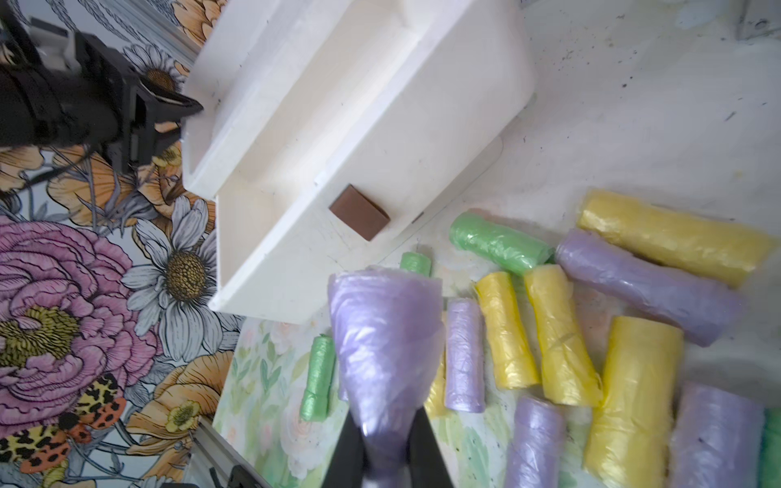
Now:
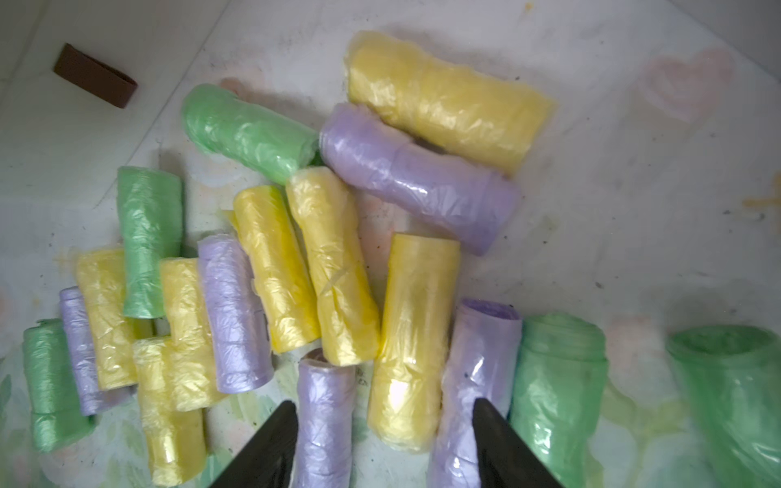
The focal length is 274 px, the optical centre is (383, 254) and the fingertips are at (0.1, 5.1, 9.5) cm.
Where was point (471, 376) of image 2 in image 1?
[706, 440]
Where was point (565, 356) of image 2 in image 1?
out of view
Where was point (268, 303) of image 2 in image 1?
[498, 350]
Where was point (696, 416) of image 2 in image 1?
out of view
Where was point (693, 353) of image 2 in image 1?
out of view
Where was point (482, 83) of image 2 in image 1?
[702, 222]
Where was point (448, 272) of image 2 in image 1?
[672, 352]
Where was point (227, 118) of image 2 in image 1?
[485, 231]
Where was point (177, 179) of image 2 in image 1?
[430, 262]
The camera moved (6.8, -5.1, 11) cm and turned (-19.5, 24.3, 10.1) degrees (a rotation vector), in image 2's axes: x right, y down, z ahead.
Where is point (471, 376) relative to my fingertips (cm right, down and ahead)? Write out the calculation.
In image 1: (706, 440)
Lens distortion: small
Corrected for the turn = (706, 440) rotated by (19.5, -24.3, -10.1) degrees = (506, 266)
Shift in y = 266 - 376 = -110 px
Pixels from centre = 266 - 254 = 12 px
Depth = (focal length · move down - pixels from centre · move ahead) / shift = (274 · (-5.1) - 12 · 11) / (-110) = (-1397.4 - 132) / (-110) = -1529.4 / (-110) = 13.9 cm
Right of the camera ≈ 4.4 cm
Down from the camera ≈ 5.7 cm
Offset = (right, down, depth) - fingertips = (4.4, 5.7, 13.9) - (0.1, 5.1, 9.5) = (4.3, 0.6, 4.4) cm
Between the fingers? no
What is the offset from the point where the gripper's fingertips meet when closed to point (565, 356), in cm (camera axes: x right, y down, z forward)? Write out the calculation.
In image 1: out of view, so can't triangulate
Estimated depth ≈ 12.3 cm
Right of the camera ≈ 8.2 cm
Down from the camera ≈ 4.3 cm
Offset = (right, down, depth) - fingertips = (8.2, 4.3, 12.3) - (0.1, 5.1, 9.5) = (8.1, -0.8, 2.8) cm
Between the fingers? no
